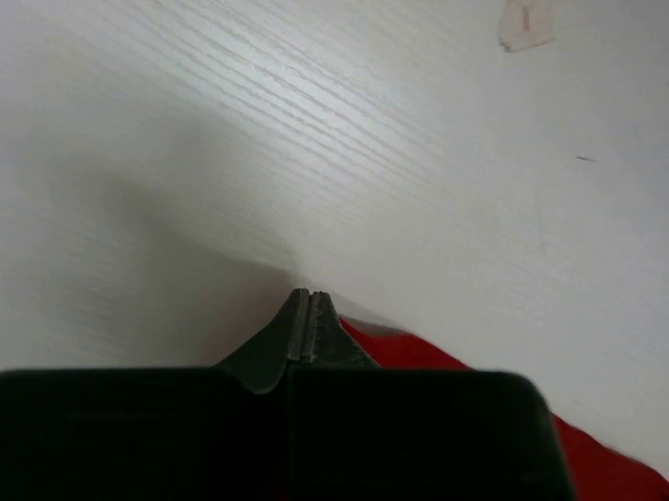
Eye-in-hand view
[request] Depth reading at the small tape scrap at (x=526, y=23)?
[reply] 0.163 m
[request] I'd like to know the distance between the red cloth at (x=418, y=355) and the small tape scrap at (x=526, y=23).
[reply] 0.149 m
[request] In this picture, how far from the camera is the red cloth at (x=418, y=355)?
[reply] 0.195 m
